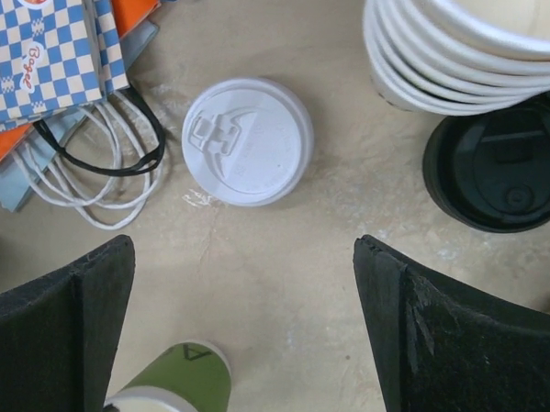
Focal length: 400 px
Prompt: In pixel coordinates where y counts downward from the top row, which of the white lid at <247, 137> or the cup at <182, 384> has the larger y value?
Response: the cup

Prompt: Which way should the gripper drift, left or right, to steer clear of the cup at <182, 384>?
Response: right

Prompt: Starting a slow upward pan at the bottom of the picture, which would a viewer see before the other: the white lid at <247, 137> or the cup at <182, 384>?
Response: the cup

